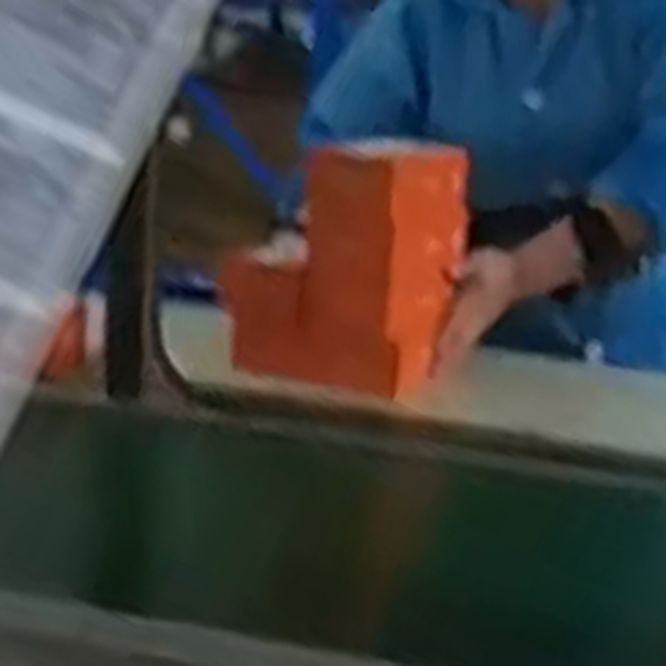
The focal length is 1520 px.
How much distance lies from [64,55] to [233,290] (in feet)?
3.813

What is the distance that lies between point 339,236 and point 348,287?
0.048 meters

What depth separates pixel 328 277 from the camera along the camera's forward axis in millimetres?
1434

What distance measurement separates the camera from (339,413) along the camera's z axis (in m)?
1.432

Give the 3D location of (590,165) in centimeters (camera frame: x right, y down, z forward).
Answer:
(26.3, -17.0, 158.8)

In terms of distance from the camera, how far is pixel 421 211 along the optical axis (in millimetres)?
1438

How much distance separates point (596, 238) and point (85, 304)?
1.741 ft

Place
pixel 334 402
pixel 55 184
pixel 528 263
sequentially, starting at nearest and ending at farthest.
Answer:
1. pixel 55 184
2. pixel 334 402
3. pixel 528 263

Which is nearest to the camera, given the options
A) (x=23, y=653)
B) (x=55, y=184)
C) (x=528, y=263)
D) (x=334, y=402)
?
(x=55, y=184)

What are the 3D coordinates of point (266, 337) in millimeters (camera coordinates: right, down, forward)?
(-64, 4, 1463)

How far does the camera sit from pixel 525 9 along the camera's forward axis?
1613mm

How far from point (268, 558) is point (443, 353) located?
27.1 centimetres

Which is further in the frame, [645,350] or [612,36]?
[645,350]

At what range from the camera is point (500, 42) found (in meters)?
1.625

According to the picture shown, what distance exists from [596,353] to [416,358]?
293mm

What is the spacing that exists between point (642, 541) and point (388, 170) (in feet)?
1.858

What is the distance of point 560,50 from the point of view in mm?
1595

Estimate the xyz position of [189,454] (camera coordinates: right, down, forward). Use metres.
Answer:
(-0.137, 0.116, 1.444)

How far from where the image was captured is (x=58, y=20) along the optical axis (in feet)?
0.988

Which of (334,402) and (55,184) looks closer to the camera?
(55,184)

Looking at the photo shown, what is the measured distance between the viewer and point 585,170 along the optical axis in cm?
159.0

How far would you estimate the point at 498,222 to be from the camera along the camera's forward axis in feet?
5.382

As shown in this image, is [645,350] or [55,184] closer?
[55,184]
